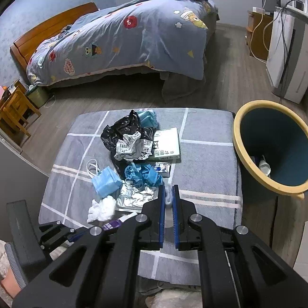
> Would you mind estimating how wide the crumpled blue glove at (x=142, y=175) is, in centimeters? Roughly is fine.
5cm
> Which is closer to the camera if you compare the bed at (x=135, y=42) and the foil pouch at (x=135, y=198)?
the foil pouch
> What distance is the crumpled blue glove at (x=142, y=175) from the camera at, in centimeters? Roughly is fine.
27cm
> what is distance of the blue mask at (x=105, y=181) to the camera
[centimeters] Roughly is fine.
28cm
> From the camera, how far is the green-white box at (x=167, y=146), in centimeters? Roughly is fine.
31cm
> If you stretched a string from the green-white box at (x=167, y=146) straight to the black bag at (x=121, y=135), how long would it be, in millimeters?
107mm
